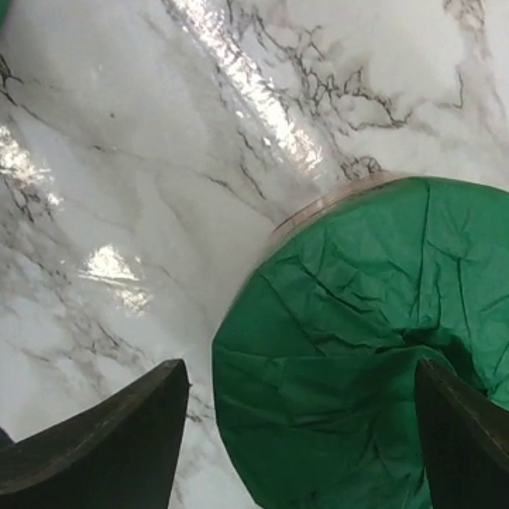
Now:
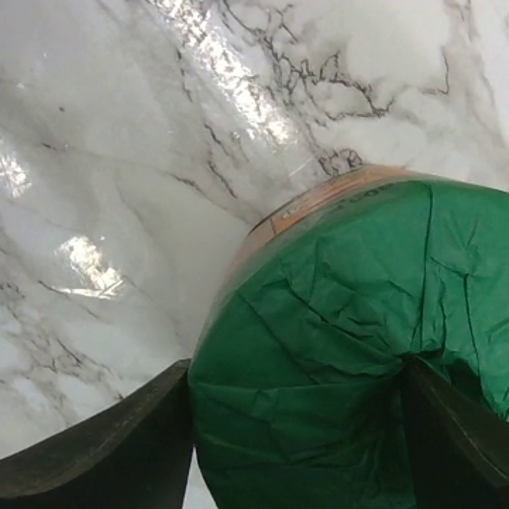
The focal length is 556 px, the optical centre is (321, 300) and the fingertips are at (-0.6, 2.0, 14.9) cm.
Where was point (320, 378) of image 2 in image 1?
[324, 348]
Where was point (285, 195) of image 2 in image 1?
[309, 196]
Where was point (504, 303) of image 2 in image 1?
[493, 286]
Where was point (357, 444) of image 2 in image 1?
[358, 415]
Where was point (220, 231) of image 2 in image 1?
[248, 228]
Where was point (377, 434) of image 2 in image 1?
[379, 408]
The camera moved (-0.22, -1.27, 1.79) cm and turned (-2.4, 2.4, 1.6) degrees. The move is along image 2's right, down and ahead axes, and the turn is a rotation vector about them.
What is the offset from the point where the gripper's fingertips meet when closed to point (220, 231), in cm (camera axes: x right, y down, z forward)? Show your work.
Match in image 1: (248, 228)
Lens distortion: small
Corrected for the turn = (248, 228) rotated by (2.4, -2.4, -1.6) degrees = (221, 206)
Shift in y = 206 − 231 = -25 px
Pixels from centre = 206 − 300 = -94 px
Depth = (focal length × move down − pixels from centre × move ahead) ÷ shift = (556 × (-1.27) − (-94) × 1.79) ÷ (-25) = (-706.12 − (-168.26)) ÷ (-25) = -537.86 ÷ (-25) = 21.5 cm
Right of the camera = (x − centre x) × depth ÷ focal length = (220 − 321) × 21.5 ÷ 556 = -3.9 cm
Down from the camera = (y − centre y) × depth ÷ focal length = (231 − 300) × 21.5 ÷ 556 = -2.7 cm
Offset = (right, down, depth) − fingertips = (-3.9, -2.7, 21.5) − (-0.6, 2.0, 14.9) = (-3.3, -4.7, 6.6) cm
If I closed now, would that point be between the fingertips? no
